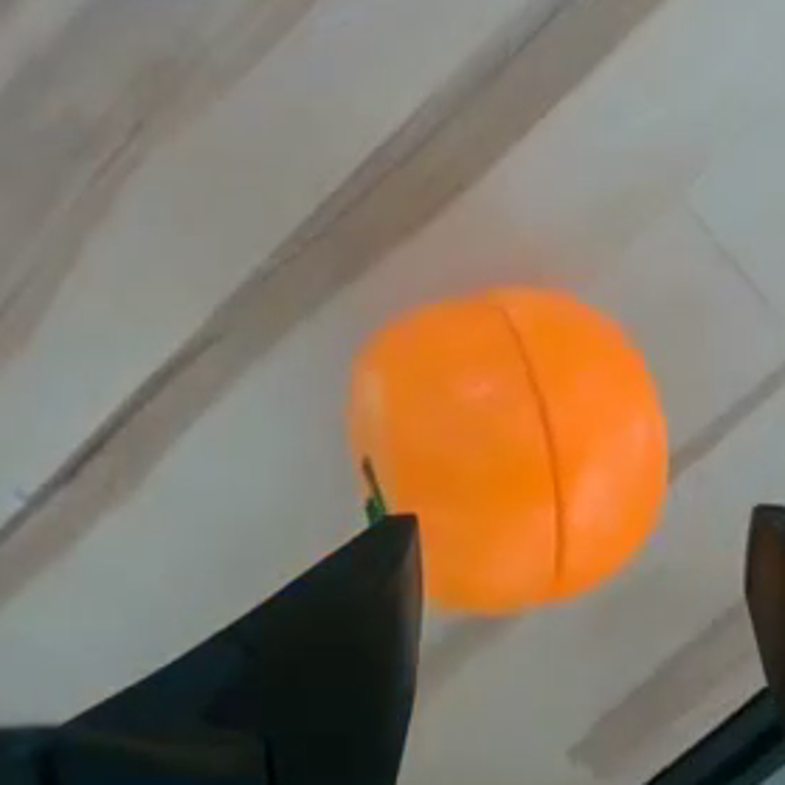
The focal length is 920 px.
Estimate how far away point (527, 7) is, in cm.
15.4
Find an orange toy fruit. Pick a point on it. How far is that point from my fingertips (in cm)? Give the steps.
Where the fingertips would meet: pixel (580, 552), depth ≈ 11.0 cm
Orange toy fruit: pixel (507, 434), depth ≈ 12.7 cm
Ahead = object depth - fingertip depth = 12.7 - 11.0 = 1.7 cm
Right of the fingertips ≈ -0.8 cm
Down from the fingertips ≈ -1.3 cm
Distance = sqrt(ahead^2 + right^2 + down^2) = sqrt(1.7^2 + (-0.8)^2 + (-1.3)^2) = 2.3 cm
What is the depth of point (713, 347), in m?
0.178
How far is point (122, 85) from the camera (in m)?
0.152
